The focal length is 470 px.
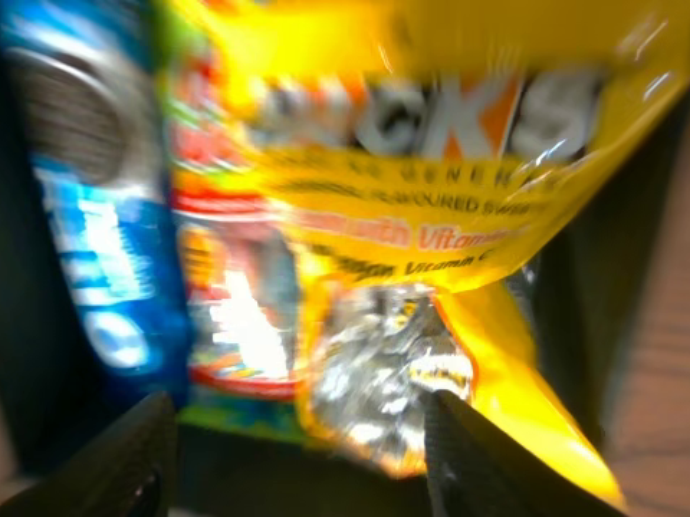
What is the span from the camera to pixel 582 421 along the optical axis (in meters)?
0.207

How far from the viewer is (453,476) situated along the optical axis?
7.7cm

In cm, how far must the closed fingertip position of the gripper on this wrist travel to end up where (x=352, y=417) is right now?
6.0

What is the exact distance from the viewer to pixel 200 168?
15.5 centimetres

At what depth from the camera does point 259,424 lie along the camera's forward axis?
189mm

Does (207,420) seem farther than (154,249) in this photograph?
Yes

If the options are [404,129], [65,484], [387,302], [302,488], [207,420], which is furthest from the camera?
[207,420]

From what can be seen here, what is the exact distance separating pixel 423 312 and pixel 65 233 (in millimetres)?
127

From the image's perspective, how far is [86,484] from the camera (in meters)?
0.059

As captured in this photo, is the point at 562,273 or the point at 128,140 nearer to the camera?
the point at 128,140

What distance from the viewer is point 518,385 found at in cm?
13.2

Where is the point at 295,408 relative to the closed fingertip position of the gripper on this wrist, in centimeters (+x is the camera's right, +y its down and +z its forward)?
(-1.0, 2.5, 8.9)

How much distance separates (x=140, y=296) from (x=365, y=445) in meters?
0.099

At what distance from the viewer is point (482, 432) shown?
7.8cm

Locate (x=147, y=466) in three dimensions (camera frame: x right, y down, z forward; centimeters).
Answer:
(-3.5, 3.7, 7.9)

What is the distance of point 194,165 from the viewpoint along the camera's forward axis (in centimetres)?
15.5

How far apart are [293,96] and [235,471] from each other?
0.135 metres

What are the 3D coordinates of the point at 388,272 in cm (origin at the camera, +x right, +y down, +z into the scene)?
(1.2, 0.4, 13.4)

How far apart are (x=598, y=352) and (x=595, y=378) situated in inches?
0.47

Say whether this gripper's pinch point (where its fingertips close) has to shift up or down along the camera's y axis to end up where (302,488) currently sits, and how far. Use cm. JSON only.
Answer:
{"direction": "down", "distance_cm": 4.8}

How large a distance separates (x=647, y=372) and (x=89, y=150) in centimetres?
22.3

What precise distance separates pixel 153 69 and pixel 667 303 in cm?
20.0

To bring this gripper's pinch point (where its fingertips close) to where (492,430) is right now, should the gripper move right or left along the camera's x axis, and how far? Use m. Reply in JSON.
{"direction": "right", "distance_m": 0.034}

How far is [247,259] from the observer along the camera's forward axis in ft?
0.533

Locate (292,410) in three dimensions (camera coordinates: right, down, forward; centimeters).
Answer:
(-2.1, 6.0, 18.4)

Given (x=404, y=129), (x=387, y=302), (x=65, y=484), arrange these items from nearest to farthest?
(x=65, y=484) < (x=404, y=129) < (x=387, y=302)

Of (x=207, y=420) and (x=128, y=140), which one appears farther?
(x=207, y=420)
